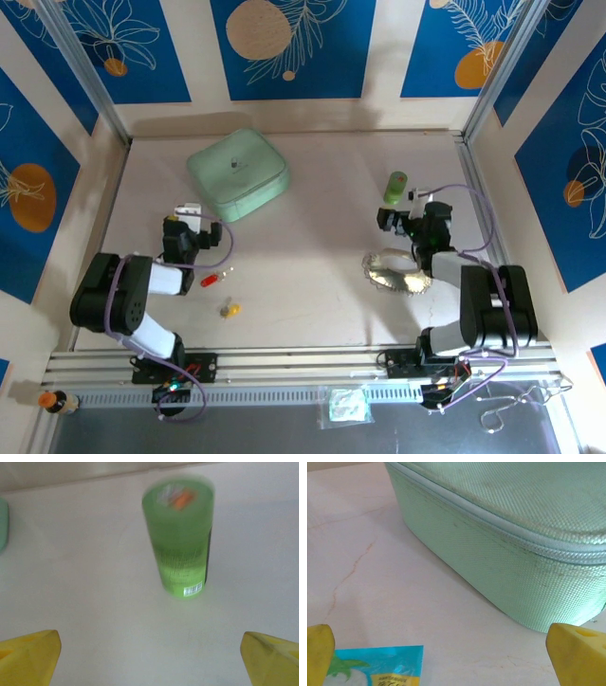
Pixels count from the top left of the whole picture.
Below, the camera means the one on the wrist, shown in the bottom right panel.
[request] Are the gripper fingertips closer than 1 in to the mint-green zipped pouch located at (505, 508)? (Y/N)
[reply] N
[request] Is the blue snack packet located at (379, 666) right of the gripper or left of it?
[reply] left
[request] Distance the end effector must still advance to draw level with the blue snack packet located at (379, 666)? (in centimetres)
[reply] approximately 2.2 cm
